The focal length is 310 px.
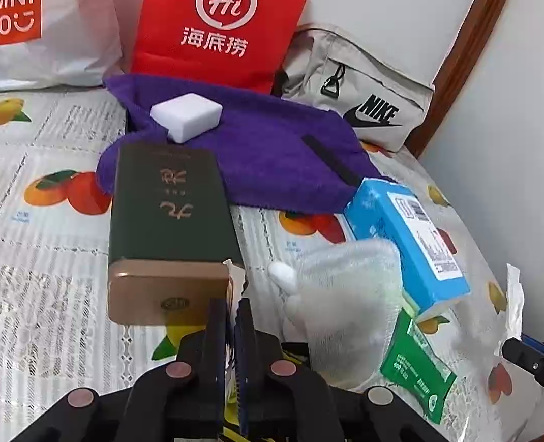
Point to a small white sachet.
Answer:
[237,281]

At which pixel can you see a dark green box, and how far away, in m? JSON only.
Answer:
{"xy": [170, 210], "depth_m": 0.183}

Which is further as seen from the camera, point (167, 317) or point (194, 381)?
point (167, 317)

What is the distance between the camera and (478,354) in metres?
0.308

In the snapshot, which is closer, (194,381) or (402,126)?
(194,381)

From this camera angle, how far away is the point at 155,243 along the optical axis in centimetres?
16.3

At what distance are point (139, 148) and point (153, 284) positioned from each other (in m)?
0.111

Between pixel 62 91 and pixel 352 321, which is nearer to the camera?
pixel 352 321

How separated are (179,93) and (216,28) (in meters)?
0.115

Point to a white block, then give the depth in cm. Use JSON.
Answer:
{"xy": [187, 115], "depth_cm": 32.4}

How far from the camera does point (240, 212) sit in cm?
30.2

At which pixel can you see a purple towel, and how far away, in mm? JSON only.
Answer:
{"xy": [262, 148], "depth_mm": 398}

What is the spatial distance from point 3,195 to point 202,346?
244 millimetres

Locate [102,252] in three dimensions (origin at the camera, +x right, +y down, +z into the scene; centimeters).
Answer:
(-12.6, 2.3, 20.9)

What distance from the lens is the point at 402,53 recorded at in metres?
0.629

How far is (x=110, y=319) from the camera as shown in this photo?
173 millimetres

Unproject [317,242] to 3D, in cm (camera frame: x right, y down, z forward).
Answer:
(4.7, 2.2, 32.0)

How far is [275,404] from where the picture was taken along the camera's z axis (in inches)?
2.61

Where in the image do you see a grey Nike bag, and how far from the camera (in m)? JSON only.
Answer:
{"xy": [363, 98], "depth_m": 0.515}

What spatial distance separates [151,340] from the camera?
0.183 m

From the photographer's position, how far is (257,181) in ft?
0.957

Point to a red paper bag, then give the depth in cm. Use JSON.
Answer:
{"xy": [222, 7], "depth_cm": 36.0}

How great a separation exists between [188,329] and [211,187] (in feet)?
0.330
